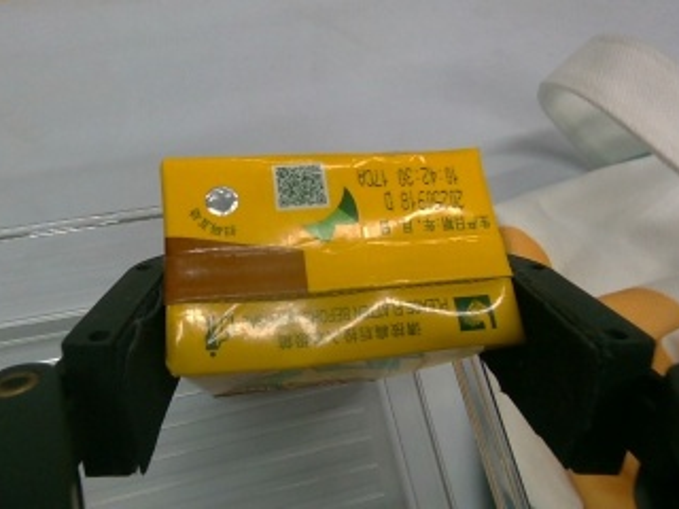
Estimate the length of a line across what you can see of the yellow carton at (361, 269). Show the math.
Actual span ≈ 5.7 cm
Edges: (165, 276), (507, 265)
Apparent span = √((507 − 165)² + (276 − 265)²) = 342 px
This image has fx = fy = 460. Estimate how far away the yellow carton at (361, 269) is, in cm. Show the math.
Distance = focal length × actual span / apparent span = 460 × 5.7 / 342 = 7.7 cm
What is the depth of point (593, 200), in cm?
20.2
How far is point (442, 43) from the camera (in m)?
0.26
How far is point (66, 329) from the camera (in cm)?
18.0
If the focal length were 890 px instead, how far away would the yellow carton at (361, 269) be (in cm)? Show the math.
Distance = focal length × actual span / apparent span = 890 × 5.7 / 342 = 14.8 cm
